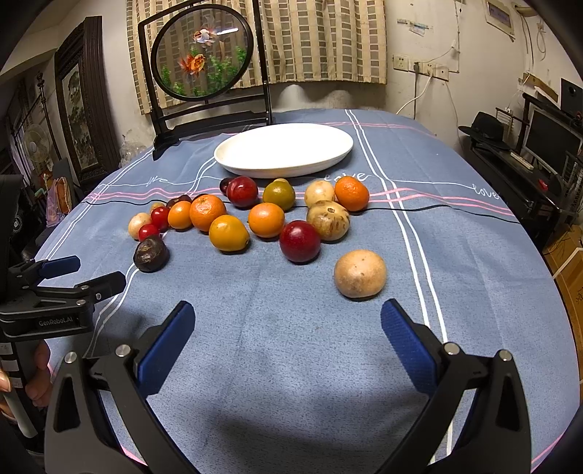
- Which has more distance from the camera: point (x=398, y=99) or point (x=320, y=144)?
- point (x=398, y=99)
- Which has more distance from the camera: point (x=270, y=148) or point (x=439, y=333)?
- point (x=270, y=148)
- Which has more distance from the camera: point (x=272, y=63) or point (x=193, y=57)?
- point (x=272, y=63)
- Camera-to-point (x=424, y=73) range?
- about 78.0 centimetres
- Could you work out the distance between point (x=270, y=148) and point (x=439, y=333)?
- about 42.5 centimetres
